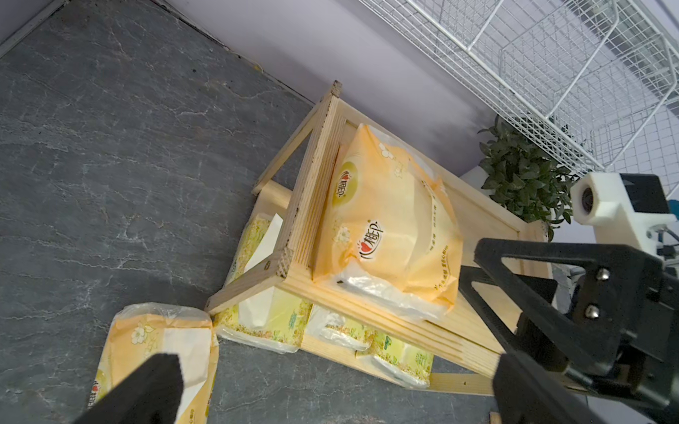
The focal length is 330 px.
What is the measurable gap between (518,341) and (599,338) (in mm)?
80

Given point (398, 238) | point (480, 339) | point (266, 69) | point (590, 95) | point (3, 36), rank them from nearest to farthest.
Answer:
point (398, 238)
point (480, 339)
point (3, 36)
point (590, 95)
point (266, 69)

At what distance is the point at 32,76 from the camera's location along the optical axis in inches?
14.76

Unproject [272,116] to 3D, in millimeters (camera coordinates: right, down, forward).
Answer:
(-111, -150, 539)

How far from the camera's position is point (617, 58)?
0.43m

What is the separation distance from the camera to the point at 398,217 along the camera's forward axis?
0.774 ft

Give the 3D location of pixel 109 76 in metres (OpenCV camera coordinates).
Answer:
(-0.305, -0.168, 0.421)

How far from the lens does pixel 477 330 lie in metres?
0.33

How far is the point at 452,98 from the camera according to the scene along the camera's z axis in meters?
0.56

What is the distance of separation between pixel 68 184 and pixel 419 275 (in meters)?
0.39

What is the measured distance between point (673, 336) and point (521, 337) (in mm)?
84

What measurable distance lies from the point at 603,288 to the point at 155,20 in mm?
599

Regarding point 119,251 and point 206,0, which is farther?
point 206,0

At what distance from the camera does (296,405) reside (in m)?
0.43

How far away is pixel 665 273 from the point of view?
0.19m

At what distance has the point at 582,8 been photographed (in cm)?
38.3

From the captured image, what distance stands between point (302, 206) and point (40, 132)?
0.34m

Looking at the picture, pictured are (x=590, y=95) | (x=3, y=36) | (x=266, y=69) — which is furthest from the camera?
(x=266, y=69)

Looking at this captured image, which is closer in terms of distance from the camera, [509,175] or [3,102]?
[3,102]

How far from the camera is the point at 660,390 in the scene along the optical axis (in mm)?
178

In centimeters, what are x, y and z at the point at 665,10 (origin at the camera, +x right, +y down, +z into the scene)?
(37.6, -21.9, 37.7)

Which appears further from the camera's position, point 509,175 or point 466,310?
point 509,175

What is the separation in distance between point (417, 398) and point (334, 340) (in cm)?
19.5
